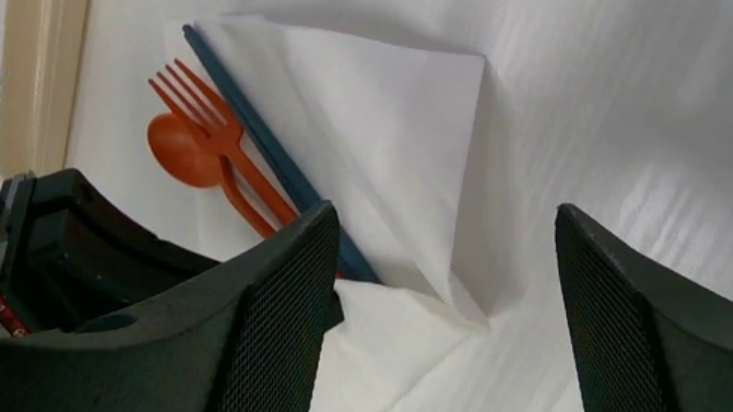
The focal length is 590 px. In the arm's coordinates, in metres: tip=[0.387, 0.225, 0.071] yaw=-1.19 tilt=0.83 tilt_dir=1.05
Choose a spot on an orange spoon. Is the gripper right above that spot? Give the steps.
Orange spoon: at (187, 161)
Where the gripper would land: (540, 165)
Offset right in the image: about -0.177 m
Offset up in the image: about -0.025 m
Image right, in the arm's axes = (cos(yaw), sin(yaw)) = (cos(-1.19), sin(-1.19)) = (0.372, -0.928)
Image up, in the arm's axes = (-sin(yaw), cos(yaw)) = (0.928, 0.372)
Move = offset right * image right + offset up * image up = -0.177 * (0.372, -0.928) + (-0.025) * (0.928, 0.372) = (-0.089, 0.155) m
New position = tip + move = (0.387, 0.225) + (-0.089, 0.155) = (0.298, 0.380) m
Length of the move = sqrt((-0.089)^2 + 0.155^2) = 0.179 m
Lined up (within 0.02 m)? 0.179 >= 0.02, so no
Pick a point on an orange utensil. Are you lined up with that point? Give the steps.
Orange utensil: at (206, 116)
Where the gripper would land: (540, 165)
Offset right in the image: about -0.165 m
Offset up in the image: about -0.002 m
Image right, in the arm's axes = (cos(yaw), sin(yaw)) = (cos(-1.19), sin(-1.19)) = (0.372, -0.928)
Image up, in the arm's axes = (-sin(yaw), cos(yaw)) = (0.928, 0.372)
Move = offset right * image right + offset up * image up = -0.165 * (0.372, -0.928) + (-0.002) * (0.928, 0.372) = (-0.063, 0.152) m
New position = tip + move = (0.387, 0.225) + (-0.063, 0.152) = (0.324, 0.377) m
Length of the move = sqrt((-0.063)^2 + 0.152^2) = 0.165 m
Lined up (within 0.02 m)? 0.165 >= 0.02, so no
